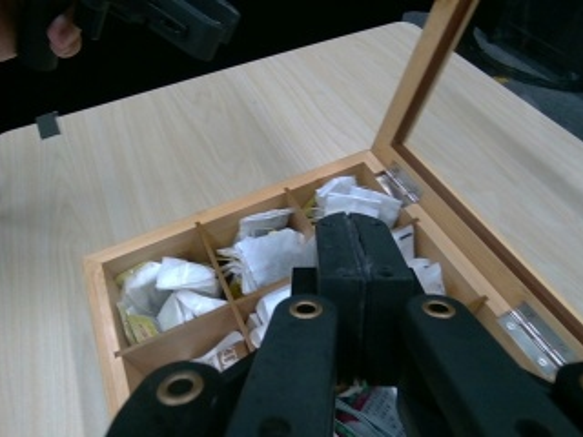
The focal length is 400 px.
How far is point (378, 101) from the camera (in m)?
0.491
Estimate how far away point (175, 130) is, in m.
0.461
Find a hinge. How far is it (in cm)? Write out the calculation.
Pixel: (551, 354)
Opposite edges: (522, 351), (549, 327)
Size in pixels = sqrt((549 - 522)^2 + (351 - 327)^2) = 36 px
True size ≈ 2.1 cm
Depth = focal length * true size / size in pixels = 400 * 2.1 / 36 = 23.3 cm
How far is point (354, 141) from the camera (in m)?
0.445
